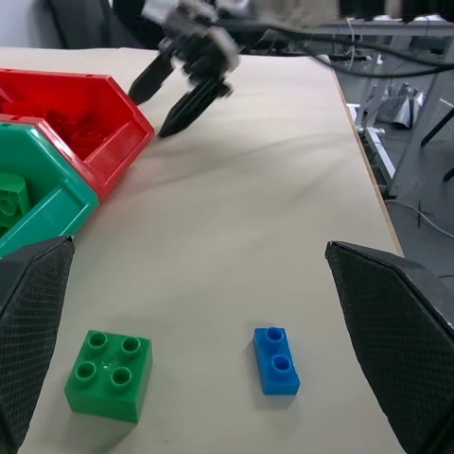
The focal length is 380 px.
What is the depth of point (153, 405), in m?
0.16
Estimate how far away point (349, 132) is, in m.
0.40
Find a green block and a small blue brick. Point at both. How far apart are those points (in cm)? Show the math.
Green block: at (106, 385), depth ≈ 15.7 cm
Small blue brick: at (279, 375), depth ≈ 16.4 cm
Offset in the image plane ≈ 7.5 cm
Depth offset = 16.4 - 15.7 = 0.7 cm
Total distance = √(offset in the image plane² + depth offset²) = √(7.5² + 0.7²) = 7.5 cm
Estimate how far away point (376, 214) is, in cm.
27.8
